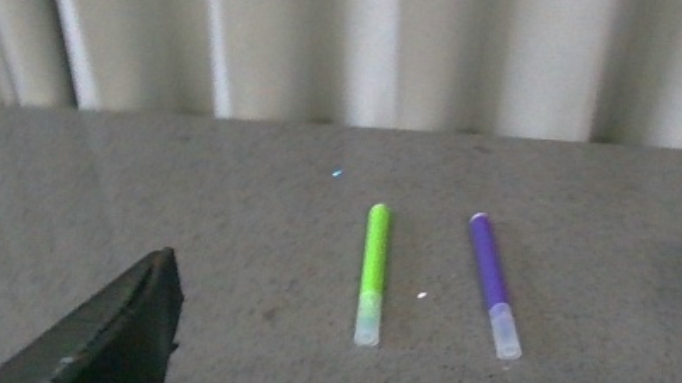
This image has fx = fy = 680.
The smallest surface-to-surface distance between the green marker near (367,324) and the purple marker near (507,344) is 2.4 inches.
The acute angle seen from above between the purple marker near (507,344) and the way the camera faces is 0 deg.
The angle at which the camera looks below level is 35 deg.
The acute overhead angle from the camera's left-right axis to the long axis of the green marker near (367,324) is 83 deg.
